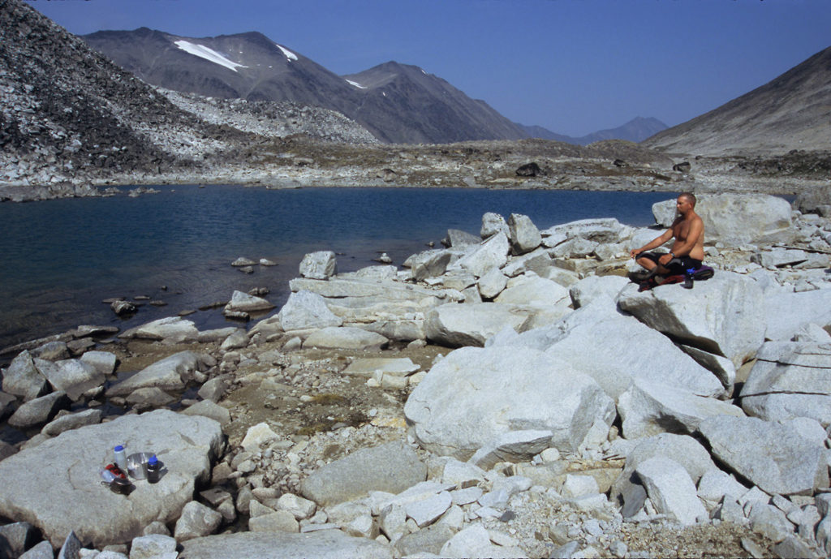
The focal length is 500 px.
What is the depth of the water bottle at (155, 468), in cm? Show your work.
Endpoints: (154, 454), (154, 483)
True size ≈ 34.9 cm
Apparent size = 483 − 454 = 29 px
Depth = focal length × true size / apparent size = 500 × 34.9 / 29 = 601.7 cm
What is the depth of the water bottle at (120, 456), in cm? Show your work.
Endpoints: (121, 444), (123, 472)
True size ≈ 33.2 cm
Apparent size = √((123 − 121)² + (472 − 444)²) = 28 px
Depth = focal length × true size / apparent size = 500 × 33.2 / 28 = 592.9 cm
